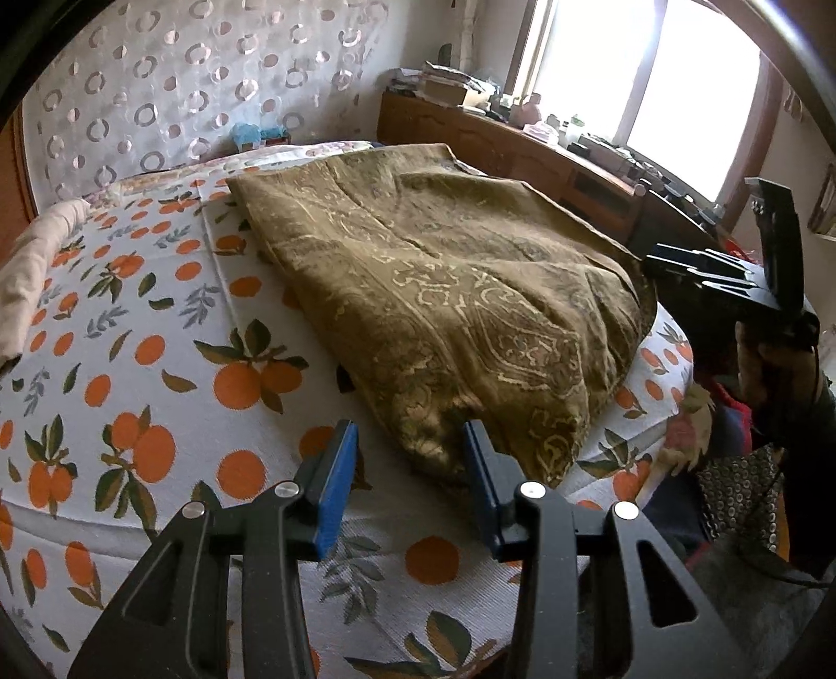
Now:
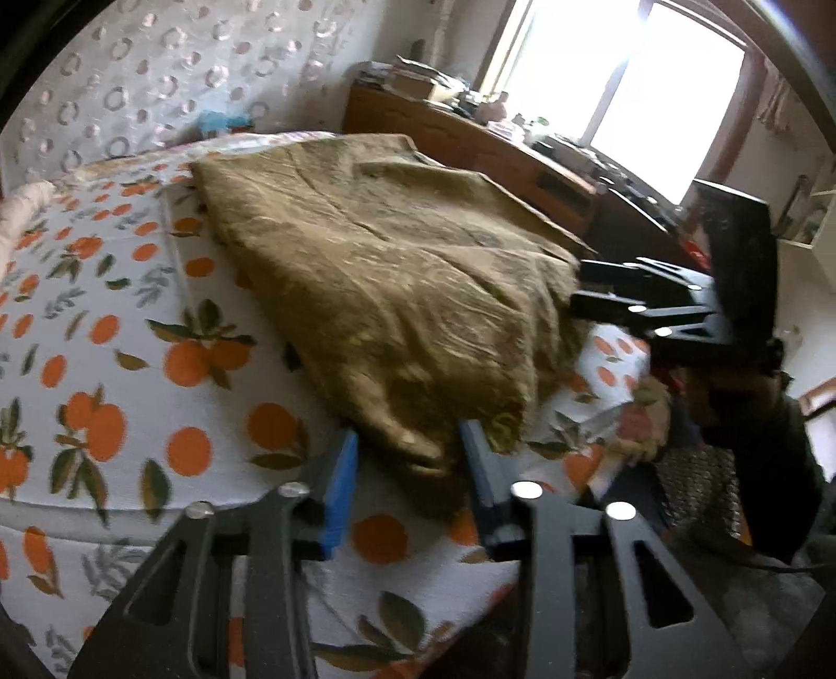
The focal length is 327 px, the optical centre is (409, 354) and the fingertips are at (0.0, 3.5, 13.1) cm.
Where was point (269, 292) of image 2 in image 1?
[319, 314]
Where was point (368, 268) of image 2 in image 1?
[419, 290]
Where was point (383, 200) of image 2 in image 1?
[428, 213]
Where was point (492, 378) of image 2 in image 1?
[544, 402]
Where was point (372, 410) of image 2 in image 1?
[426, 439]
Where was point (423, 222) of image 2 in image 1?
[469, 235]
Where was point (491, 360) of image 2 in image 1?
[543, 383]
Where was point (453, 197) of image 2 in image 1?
[497, 207]
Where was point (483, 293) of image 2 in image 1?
[534, 313]
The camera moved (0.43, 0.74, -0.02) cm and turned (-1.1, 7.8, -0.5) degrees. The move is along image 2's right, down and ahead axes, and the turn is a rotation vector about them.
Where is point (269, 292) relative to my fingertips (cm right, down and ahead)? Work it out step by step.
Match in image 1: (319, 314)
Lens distortion: too large to triangulate
Depth by eye: about 13.5 cm
Right of the camera: about -6.3 cm
Down from the camera: about -2.8 cm
Offset = (right, down, depth) - fingertips = (-6.3, -2.8, 13.5) - (0.0, 3.5, 13.1) = (-6.3, -6.3, 0.4) cm
Between the fingers? no
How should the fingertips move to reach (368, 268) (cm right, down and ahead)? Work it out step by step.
Match in image 1: (419, 290)
Lens distortion: too large to triangulate
Depth by eye: about 13.9 cm
Right of the camera = (x - centre x) * depth / focal length = (368 - 409) * 13.9 / 327 = -1.7 cm
Down from the camera = (y - centre y) * depth / focal length = (268 - 354) * 13.9 / 327 = -3.7 cm
Offset = (right, down, depth) - fingertips = (-1.7, -3.7, 13.9) - (0.0, 3.5, 13.1) = (-1.7, -7.2, 0.8) cm
Between the fingers? no
